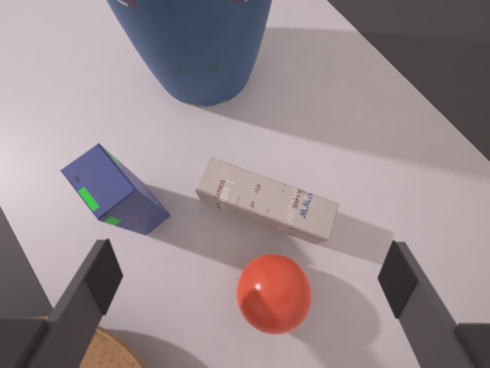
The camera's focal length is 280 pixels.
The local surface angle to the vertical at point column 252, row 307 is 47 degrees.
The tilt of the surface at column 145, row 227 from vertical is 0 degrees.
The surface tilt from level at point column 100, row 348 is 0 degrees.
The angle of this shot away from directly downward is 16 degrees.
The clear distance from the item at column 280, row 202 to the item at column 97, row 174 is 2.1 cm.
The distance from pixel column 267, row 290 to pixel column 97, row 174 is 9.1 cm.
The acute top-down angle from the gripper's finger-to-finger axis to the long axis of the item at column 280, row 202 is 20 degrees.
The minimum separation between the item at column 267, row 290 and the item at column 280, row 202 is 1.5 cm.
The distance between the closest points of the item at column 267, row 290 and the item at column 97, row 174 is 5.6 cm.
